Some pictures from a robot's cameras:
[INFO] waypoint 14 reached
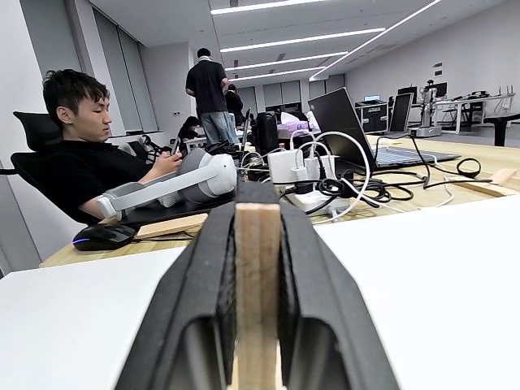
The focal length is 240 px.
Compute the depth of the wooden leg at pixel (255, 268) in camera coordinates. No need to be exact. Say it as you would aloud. seven centimetres
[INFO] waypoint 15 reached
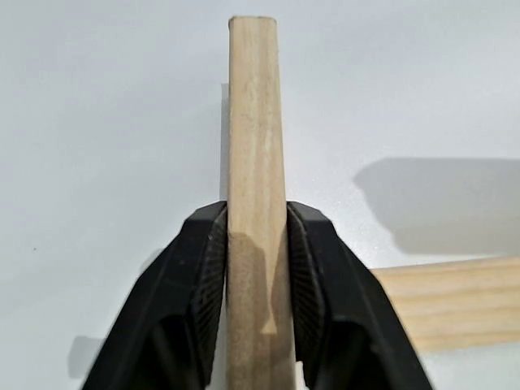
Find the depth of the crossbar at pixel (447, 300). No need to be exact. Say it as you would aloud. nine centimetres
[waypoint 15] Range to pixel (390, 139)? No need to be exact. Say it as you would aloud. twelve centimetres
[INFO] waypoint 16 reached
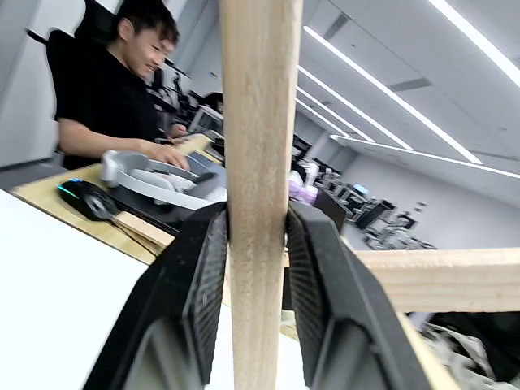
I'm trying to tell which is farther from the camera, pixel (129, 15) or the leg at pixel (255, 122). pixel (129, 15)
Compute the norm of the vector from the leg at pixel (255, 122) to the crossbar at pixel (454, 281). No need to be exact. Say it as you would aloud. eleven centimetres
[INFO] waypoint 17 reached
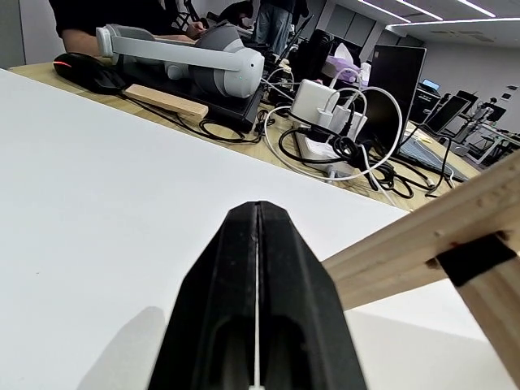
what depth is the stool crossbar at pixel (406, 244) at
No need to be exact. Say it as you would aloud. eleven centimetres
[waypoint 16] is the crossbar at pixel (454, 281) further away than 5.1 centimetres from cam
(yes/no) yes
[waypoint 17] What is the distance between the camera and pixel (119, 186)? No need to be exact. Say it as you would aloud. twenty-one centimetres
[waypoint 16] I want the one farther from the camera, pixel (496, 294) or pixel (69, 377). pixel (69, 377)
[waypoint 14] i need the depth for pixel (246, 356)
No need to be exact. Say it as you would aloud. eight centimetres
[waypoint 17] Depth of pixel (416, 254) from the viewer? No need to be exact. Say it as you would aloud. eleven centimetres
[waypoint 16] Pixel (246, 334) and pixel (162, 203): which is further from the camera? pixel (162, 203)
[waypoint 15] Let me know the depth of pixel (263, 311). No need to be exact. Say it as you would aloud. seven centimetres
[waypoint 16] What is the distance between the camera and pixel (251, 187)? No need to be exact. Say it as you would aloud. nine centimetres
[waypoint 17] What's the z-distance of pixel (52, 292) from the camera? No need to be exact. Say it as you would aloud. thirteen centimetres
